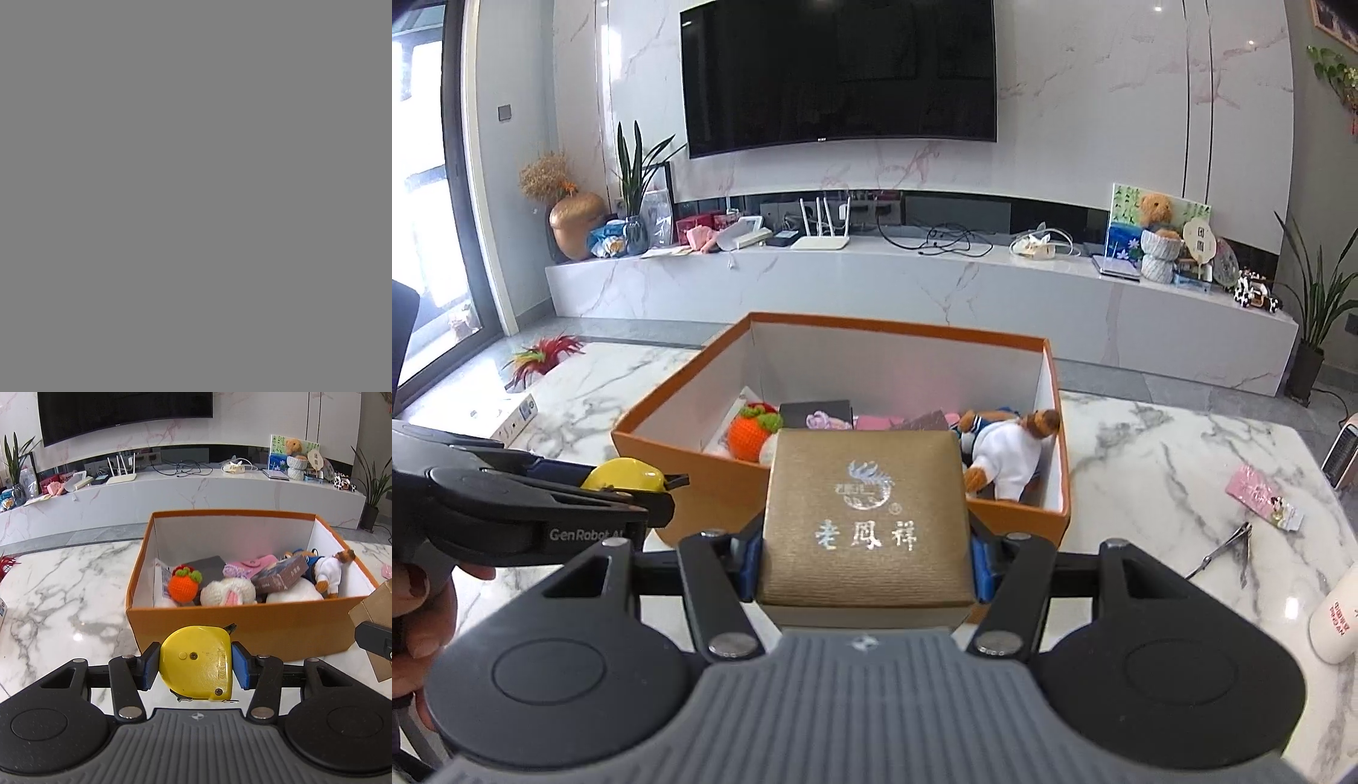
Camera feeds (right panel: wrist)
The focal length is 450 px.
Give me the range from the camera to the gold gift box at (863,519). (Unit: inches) 4 in
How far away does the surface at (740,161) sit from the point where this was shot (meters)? 1.61 m
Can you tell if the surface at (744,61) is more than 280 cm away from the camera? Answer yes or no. No
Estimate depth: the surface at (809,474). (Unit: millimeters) 116 mm
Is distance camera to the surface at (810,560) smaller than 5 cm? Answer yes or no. No
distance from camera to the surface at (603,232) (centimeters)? 177 cm
